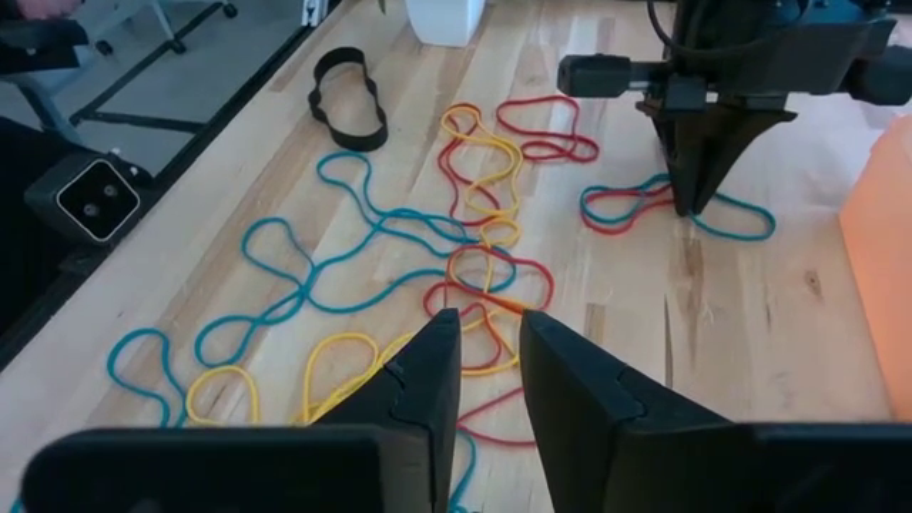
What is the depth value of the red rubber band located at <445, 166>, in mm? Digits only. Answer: 355
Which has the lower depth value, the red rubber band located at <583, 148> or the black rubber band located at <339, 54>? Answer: red rubber band
